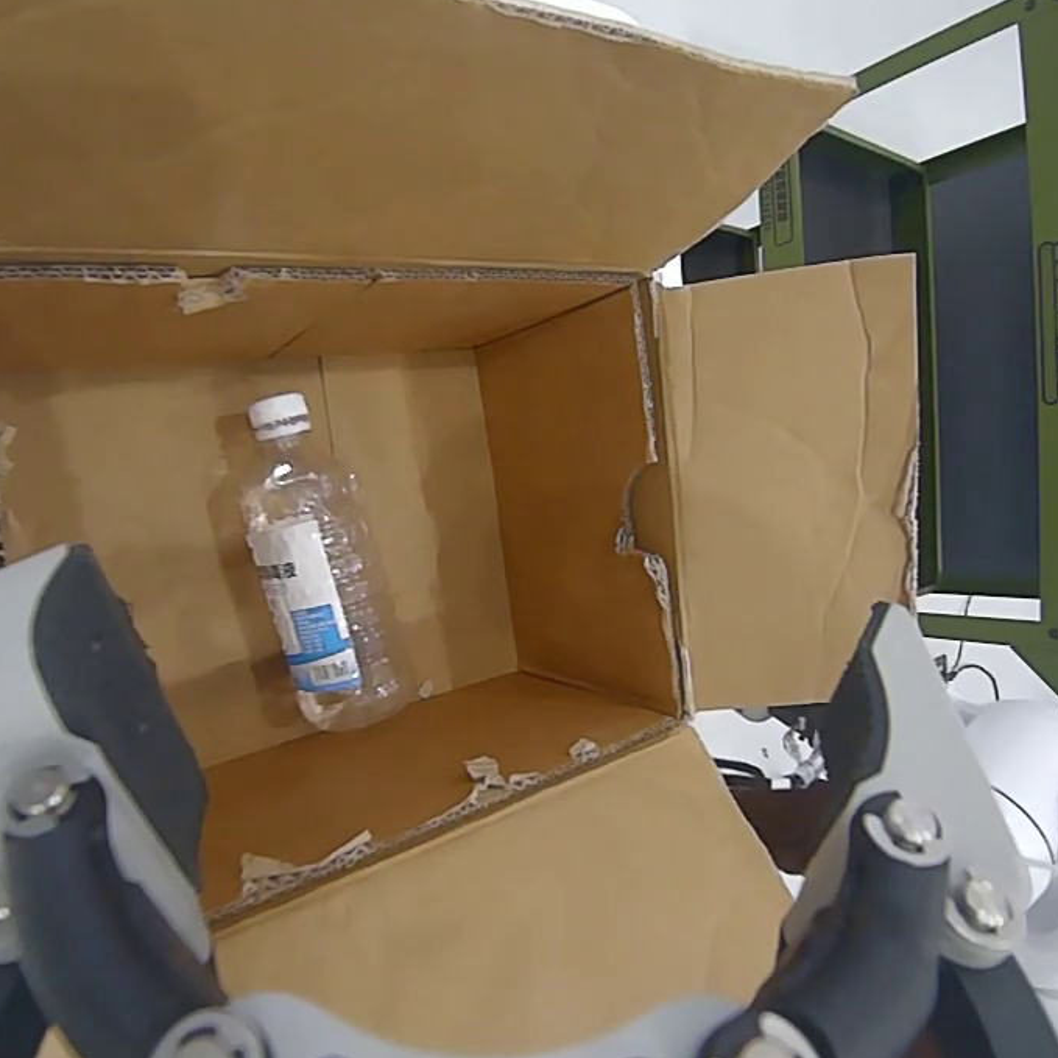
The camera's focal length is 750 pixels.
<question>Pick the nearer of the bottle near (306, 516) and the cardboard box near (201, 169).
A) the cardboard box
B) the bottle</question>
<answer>A</answer>
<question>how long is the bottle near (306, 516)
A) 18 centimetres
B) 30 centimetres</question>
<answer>A</answer>
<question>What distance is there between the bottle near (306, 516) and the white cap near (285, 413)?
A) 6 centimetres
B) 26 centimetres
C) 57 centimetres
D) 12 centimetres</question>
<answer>A</answer>
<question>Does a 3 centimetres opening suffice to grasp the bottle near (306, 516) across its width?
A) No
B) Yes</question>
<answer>A</answer>
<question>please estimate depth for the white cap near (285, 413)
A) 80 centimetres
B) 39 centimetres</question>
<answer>B</answer>
